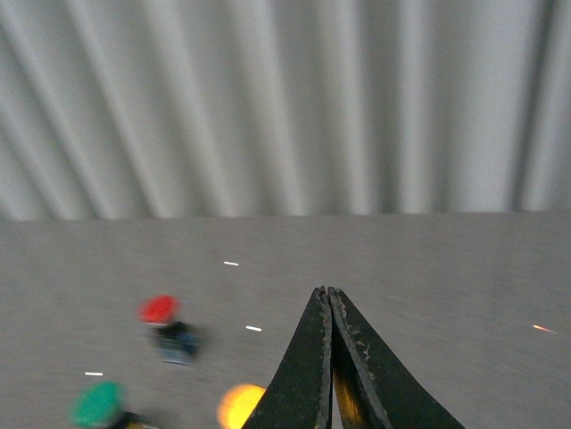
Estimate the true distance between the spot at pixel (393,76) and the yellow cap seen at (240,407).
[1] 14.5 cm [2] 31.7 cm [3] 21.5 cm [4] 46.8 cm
4
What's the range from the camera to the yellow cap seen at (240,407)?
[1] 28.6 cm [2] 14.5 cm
1
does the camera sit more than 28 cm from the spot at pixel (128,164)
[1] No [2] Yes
2
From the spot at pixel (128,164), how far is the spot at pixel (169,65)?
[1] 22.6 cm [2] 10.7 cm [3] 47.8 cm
1
